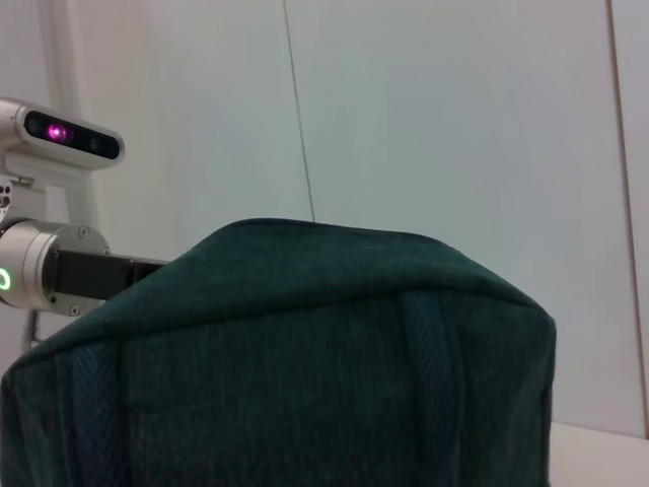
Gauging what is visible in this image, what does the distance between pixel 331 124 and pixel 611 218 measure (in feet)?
1.07

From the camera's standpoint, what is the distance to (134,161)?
1.08m

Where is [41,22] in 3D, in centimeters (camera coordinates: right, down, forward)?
(-59.3, -45.6, 126.6)

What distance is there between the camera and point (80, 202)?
1.28 metres

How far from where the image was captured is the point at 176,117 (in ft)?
3.10

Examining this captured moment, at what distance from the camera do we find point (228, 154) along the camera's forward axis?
0.85 m

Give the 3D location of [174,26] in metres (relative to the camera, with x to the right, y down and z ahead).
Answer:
(-0.230, -0.322, 0.909)

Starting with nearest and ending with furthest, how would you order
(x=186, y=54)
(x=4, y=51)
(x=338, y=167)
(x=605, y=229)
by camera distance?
1. (x=605, y=229)
2. (x=338, y=167)
3. (x=186, y=54)
4. (x=4, y=51)

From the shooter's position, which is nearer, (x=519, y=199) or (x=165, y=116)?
(x=519, y=199)

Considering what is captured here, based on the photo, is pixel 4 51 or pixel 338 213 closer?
pixel 338 213

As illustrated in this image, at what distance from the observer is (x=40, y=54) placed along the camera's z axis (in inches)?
48.87

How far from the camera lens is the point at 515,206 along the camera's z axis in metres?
0.54

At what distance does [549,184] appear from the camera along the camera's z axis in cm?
51.0

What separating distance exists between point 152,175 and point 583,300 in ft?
2.46

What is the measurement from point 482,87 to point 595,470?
339 mm

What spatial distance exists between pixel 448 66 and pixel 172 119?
52.5cm

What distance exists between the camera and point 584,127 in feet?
1.58

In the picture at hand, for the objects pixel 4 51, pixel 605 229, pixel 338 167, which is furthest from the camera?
pixel 4 51

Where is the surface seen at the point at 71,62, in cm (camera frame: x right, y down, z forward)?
(-51.1, -36.1, 121.8)

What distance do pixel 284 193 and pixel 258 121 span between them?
0.336 ft

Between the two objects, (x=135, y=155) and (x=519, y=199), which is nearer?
(x=519, y=199)

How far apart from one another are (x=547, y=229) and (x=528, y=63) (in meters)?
0.14

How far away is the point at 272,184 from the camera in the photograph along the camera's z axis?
2.594 ft
